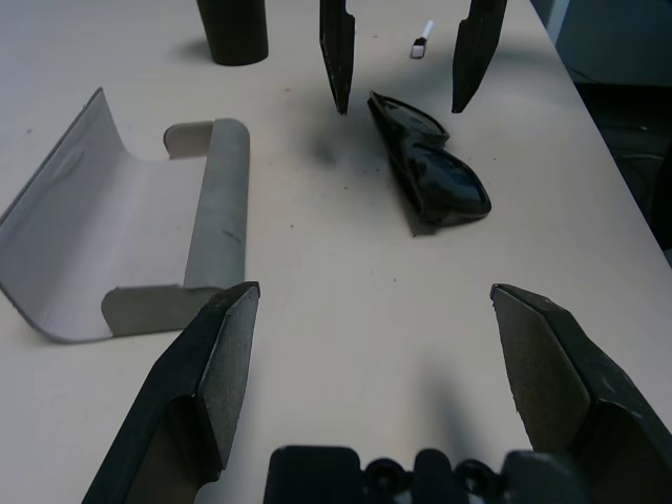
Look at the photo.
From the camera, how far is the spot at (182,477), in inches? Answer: 3.0
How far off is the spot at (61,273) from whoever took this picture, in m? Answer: 0.182
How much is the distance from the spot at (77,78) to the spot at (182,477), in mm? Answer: 454
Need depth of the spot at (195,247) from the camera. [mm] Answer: 180
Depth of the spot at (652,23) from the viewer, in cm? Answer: 163.1
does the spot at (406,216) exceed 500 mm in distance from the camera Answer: No
